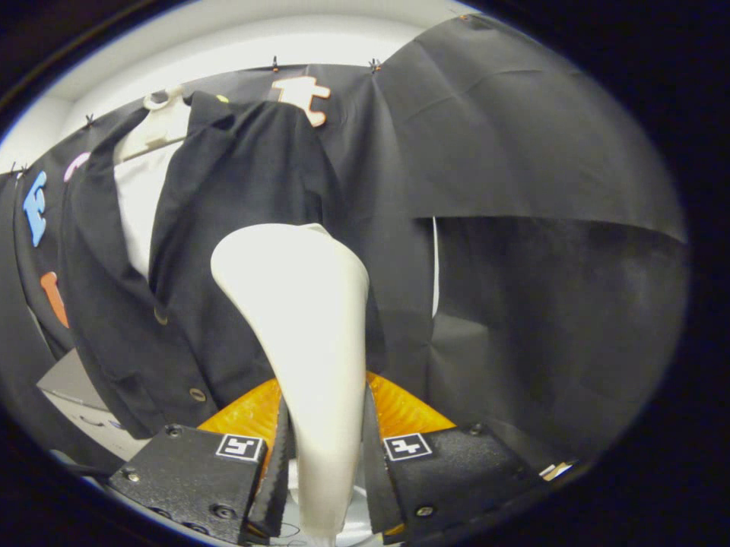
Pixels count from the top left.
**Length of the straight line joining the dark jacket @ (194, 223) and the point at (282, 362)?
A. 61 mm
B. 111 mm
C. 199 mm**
C.

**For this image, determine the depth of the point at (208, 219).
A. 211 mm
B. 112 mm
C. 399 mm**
A.

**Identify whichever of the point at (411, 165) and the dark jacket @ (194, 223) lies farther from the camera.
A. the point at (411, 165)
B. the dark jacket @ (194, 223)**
A.

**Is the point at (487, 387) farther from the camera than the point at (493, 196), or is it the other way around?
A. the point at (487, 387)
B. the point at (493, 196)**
A.

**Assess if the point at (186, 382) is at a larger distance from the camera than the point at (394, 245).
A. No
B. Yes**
A.

